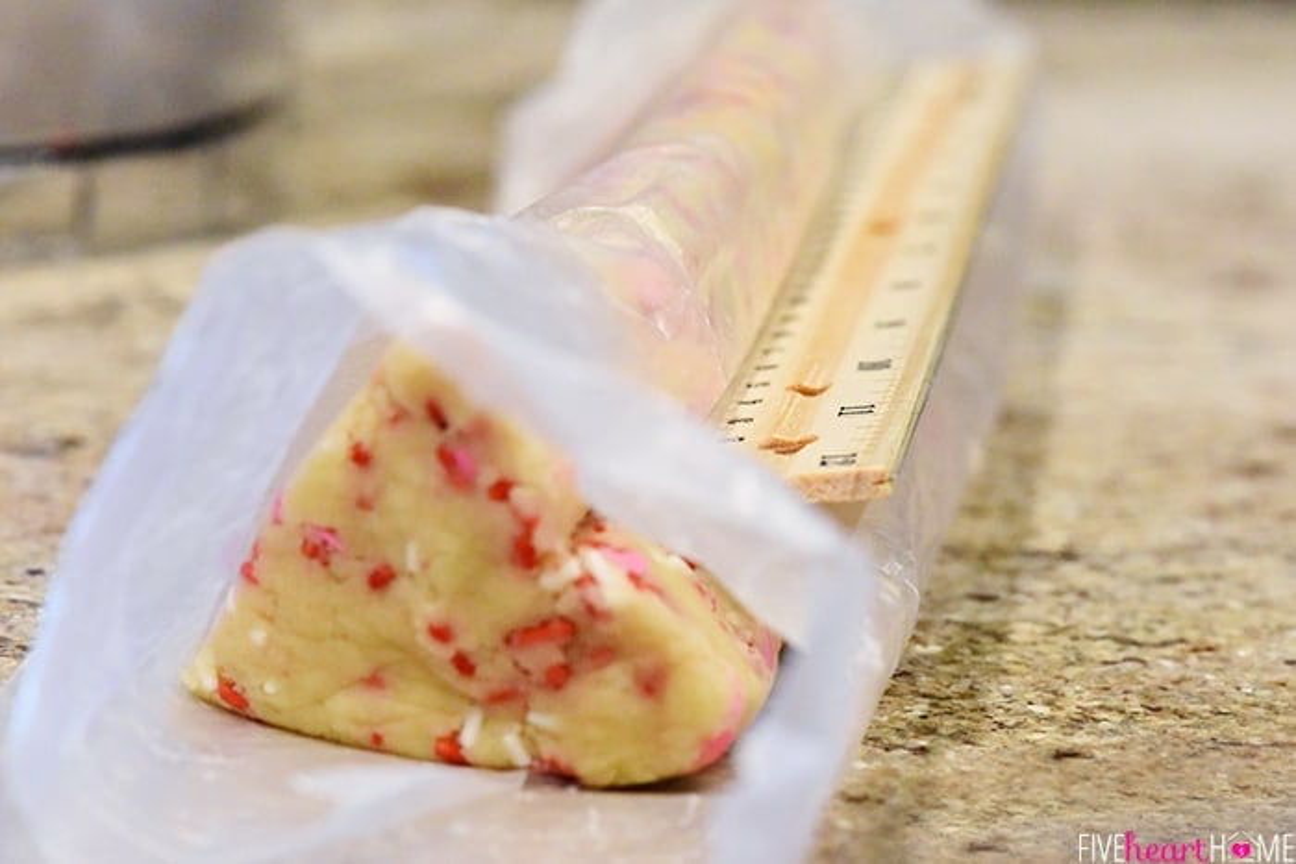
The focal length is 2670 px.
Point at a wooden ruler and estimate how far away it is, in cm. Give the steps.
Position in the image: (876, 287)
Opposite edges: (791, 480), (976, 61)
Size in the image = √((976 - 791)² + (480 - 61)²) = 458 px
Physical size ≈ 10.5 cm
Depth = focal length · physical size / size in the image = 2670 · 10.5 / 458 = 61.2 cm
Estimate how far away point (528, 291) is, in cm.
46.3
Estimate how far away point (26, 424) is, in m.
0.664
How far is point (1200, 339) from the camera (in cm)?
76.6
